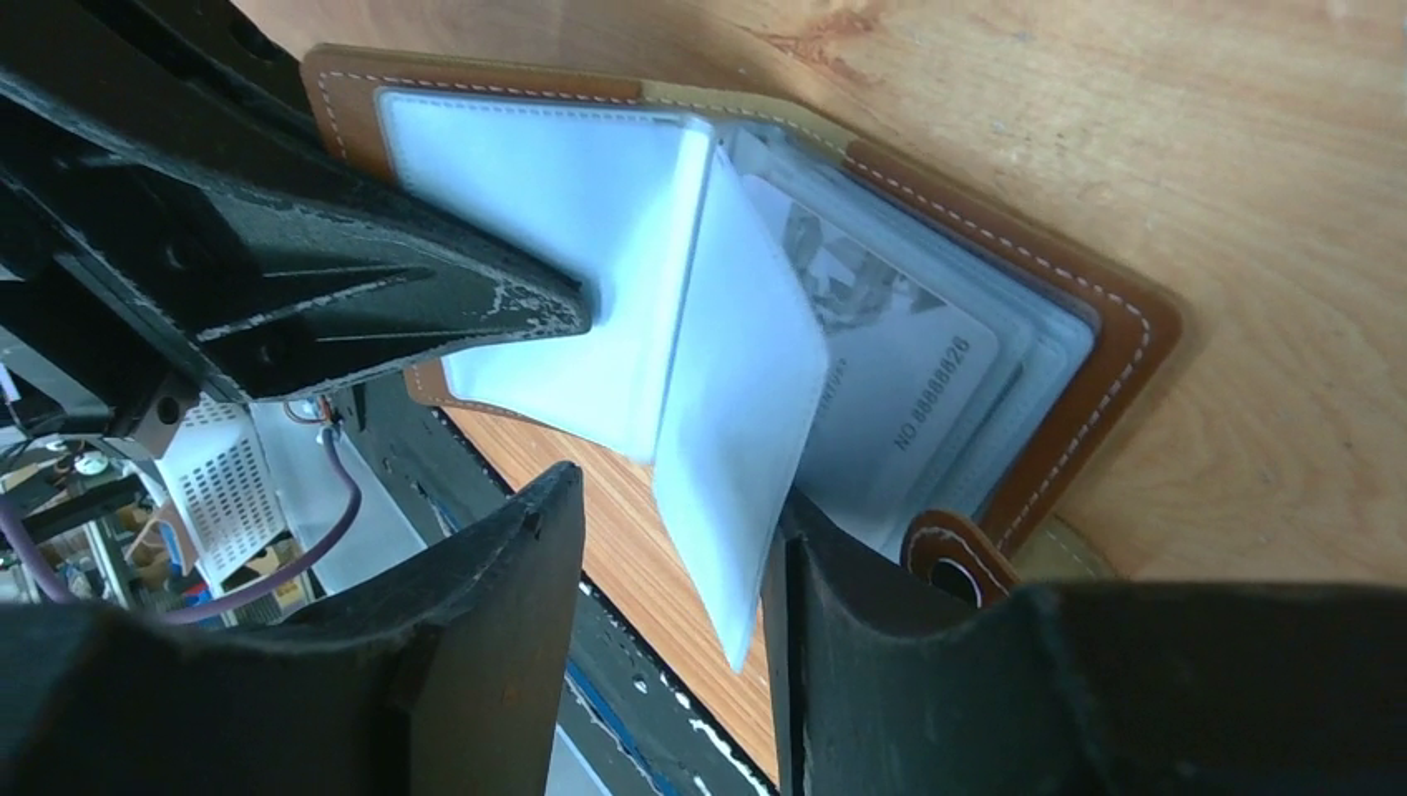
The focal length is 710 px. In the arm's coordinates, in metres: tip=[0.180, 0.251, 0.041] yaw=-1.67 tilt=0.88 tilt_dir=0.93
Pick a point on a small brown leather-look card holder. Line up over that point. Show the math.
Small brown leather-look card holder: at (1032, 332)
Where the gripper would land: (690, 468)
Offset right in the image: about 0.059 m
Offset up in the image: about 0.043 m
Image right, in the arm's axes = (cos(yaw), sin(yaw)) = (cos(-1.67), sin(-1.67)) = (-0.099, -0.995)
Image up, in the arm's axes = (-sin(yaw), cos(yaw)) = (0.995, -0.099)
Move = offset right * image right + offset up * image up = 0.059 * (-0.099, -0.995) + 0.043 * (0.995, -0.099) = (0.037, -0.063) m
Target = tip + move = (0.180, 0.251) + (0.037, -0.063) = (0.217, 0.188) m
Distance to move = sqrt(0.037^2 + (-0.063)^2) = 0.073 m
Lined up already (within 0.02 m)? 0.073 >= 0.02, so no
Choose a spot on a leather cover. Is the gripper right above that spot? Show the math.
Leather cover: at (344, 70)
Where the gripper would land: (690, 468)
Offset right in the image: about -0.044 m
Offset up in the image: about 0.079 m
Image right, in the arm's axes = (cos(yaw), sin(yaw)) = (cos(-1.67), sin(-1.67)) = (-0.099, -0.995)
Image up, in the arm's axes = (-sin(yaw), cos(yaw)) = (0.995, -0.099)
Move = offset right * image right + offset up * image up = -0.044 * (-0.099, -0.995) + 0.079 * (0.995, -0.099) = (0.083, 0.036) m
Target = tip + move = (0.180, 0.251) + (0.083, 0.036) = (0.263, 0.287) m
Distance to move = sqrt(0.083^2 + 0.036^2) = 0.090 m
Lined up (within 0.02 m)? 0.090 >= 0.02, so no
